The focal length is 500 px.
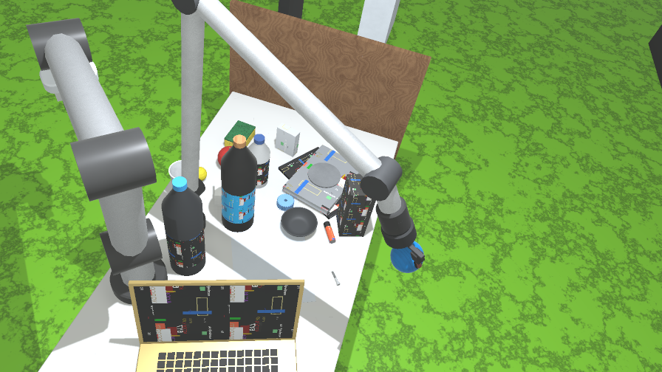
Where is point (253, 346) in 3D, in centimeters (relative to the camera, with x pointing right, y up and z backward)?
(-18.0, -37.1, -116.6)

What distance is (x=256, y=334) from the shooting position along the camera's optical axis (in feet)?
3.803

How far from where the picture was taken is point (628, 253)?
7.809ft

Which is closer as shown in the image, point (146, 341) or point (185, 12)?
point (185, 12)

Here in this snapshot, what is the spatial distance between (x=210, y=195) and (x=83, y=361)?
0.533m

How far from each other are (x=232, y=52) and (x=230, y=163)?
59.4 centimetres

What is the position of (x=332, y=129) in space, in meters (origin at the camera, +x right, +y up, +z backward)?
(0.003, 0.093, -0.834)

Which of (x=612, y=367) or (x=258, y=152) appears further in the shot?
(x=612, y=367)

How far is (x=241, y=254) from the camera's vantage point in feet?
4.385

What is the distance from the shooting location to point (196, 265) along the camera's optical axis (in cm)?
125.4

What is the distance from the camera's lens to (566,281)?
2.217 metres

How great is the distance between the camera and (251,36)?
83.6 centimetres

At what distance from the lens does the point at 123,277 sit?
1.175 m

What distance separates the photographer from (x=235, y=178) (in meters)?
1.214

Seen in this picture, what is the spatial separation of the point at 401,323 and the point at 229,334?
979 mm

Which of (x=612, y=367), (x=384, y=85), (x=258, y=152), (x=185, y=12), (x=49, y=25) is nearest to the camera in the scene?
(x=185, y=12)

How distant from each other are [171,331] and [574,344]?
5.362ft

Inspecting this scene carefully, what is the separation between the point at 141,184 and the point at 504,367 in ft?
5.250

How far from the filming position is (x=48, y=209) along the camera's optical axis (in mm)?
2056

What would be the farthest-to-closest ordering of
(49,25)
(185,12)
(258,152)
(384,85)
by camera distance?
1. (384,85)
2. (258,152)
3. (49,25)
4. (185,12)

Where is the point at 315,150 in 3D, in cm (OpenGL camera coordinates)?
(-4.9, 11.3, -161.9)

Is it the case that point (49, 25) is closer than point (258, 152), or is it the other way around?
point (49, 25)

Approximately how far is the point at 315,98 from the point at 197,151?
408mm
